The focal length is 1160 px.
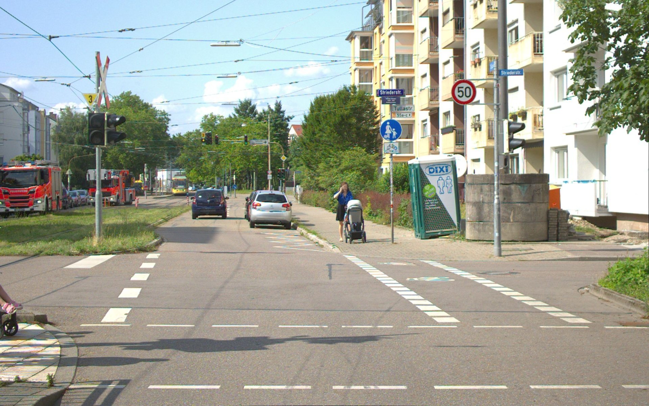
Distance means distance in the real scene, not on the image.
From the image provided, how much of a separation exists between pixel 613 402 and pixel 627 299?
291 inches

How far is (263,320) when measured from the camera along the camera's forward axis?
13.1 meters

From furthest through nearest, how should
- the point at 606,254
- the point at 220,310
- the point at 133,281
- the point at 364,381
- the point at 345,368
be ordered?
the point at 606,254 → the point at 133,281 → the point at 220,310 → the point at 345,368 → the point at 364,381

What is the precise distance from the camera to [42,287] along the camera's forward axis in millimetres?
17222

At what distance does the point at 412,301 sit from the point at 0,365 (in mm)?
7811

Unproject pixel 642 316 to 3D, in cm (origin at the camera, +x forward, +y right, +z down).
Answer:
(1375, 380, 139)

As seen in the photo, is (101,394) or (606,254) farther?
(606,254)

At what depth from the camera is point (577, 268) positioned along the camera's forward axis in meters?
22.5

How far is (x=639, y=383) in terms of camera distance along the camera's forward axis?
876cm

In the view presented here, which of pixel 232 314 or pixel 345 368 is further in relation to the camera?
pixel 232 314

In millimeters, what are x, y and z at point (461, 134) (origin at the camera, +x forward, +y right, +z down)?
(59378, 7127, -3267)

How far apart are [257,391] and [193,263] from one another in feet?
47.9

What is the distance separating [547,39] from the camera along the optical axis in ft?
142

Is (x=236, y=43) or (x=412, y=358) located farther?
(x=236, y=43)

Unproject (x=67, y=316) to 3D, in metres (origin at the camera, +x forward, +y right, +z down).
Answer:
(13.35, -2.94, 1.34)

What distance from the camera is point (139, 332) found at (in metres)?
11.9

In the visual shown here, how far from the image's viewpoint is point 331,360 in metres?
9.90

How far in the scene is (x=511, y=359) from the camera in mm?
10078

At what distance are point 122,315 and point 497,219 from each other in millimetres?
17685

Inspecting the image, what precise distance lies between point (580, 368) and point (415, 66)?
66439 millimetres

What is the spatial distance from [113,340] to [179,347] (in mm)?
839

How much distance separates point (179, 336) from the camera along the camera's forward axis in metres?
11.5

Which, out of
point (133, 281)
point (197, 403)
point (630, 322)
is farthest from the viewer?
point (133, 281)
